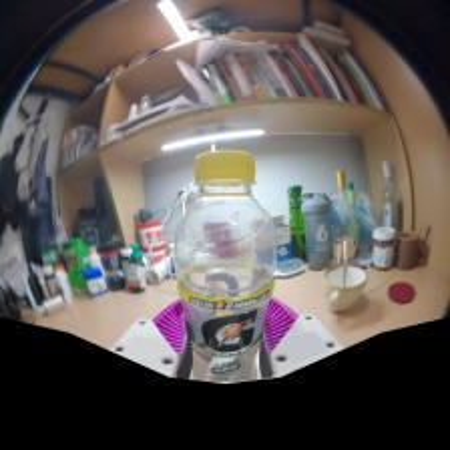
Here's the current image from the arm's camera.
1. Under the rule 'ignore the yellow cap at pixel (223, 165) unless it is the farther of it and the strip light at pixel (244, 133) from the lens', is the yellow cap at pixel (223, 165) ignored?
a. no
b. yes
b. yes
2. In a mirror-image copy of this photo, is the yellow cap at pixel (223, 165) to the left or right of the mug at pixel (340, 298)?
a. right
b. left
a. right
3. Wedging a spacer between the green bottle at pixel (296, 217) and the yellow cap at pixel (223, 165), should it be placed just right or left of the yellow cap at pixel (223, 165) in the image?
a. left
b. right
b. right
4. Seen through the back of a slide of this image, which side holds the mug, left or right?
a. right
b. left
b. left
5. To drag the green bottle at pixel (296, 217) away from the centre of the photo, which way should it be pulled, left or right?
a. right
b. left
a. right
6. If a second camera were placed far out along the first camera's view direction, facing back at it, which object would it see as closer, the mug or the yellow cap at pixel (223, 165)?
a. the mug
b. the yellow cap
a. the mug
